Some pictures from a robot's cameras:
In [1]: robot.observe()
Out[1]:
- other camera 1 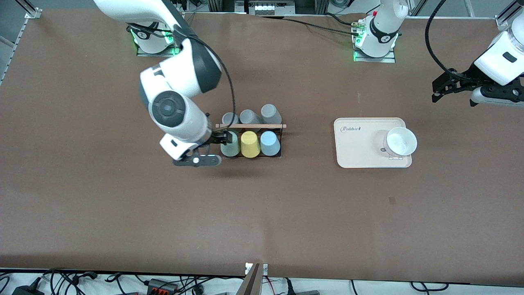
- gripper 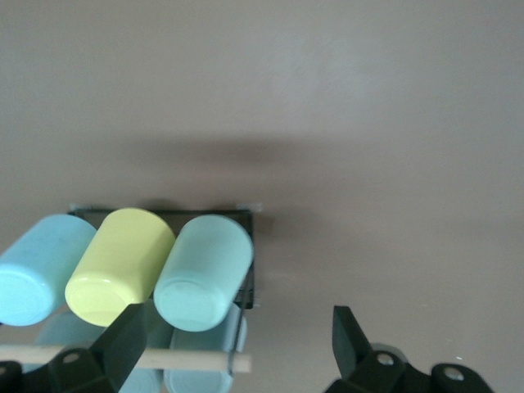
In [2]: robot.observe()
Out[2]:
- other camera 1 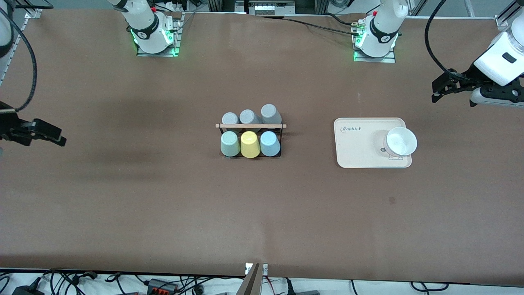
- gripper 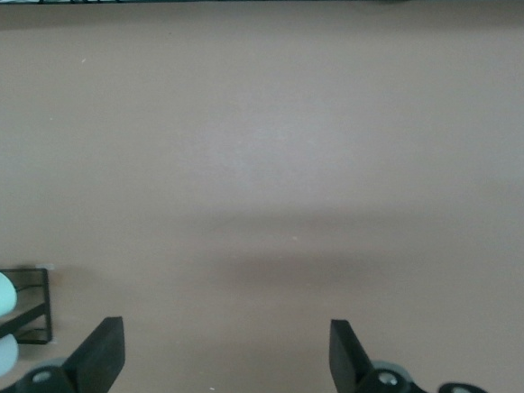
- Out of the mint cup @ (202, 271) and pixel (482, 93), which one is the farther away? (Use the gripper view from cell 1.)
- Of the mint cup @ (202, 271) and pixel (482, 93), the one with the larger depth is pixel (482, 93).
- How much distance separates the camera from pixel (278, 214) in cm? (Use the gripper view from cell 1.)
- Looking through the camera, pixel (278, 214) is about 38.8 centimeters away.
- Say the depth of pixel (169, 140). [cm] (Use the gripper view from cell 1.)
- The scene depth at pixel (169, 140) is 36.9 centimeters.
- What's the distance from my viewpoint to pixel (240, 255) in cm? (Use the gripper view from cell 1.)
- Pixel (240, 255) is at a depth of 28.5 centimeters.
